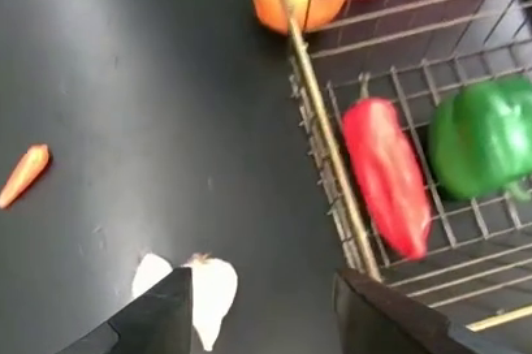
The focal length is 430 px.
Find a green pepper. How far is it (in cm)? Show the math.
Position in the image: (493, 134)
Opposite edges: (475, 83), (510, 187)
Apparent span = √((510 − 475)² + (187 − 83)²) = 110 px
Real span ≈ 7.5 cm
Distance = focal length × real span / apparent span = 430 × 7.5 / 110 = 29.3 cm
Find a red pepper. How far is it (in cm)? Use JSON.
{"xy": [386, 173], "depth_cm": 31.0}
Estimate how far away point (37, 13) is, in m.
0.354
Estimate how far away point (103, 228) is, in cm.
32.7
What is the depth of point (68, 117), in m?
0.340
